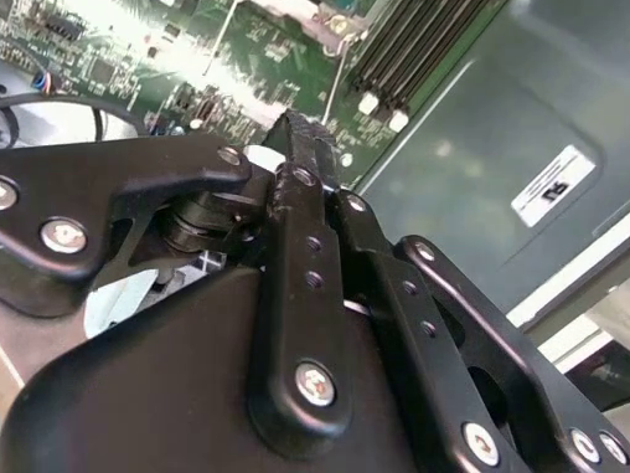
**Question:** Horizontally in the photo, is the path from the white label at <571, 168> to the chip at <0, 1> to the right or to the left?
**Answer:** Left

**Question:** To place the chip at <0, 1> at the white label at <571, 168>, would a person move it down or up in the picture?
**Answer:** Down

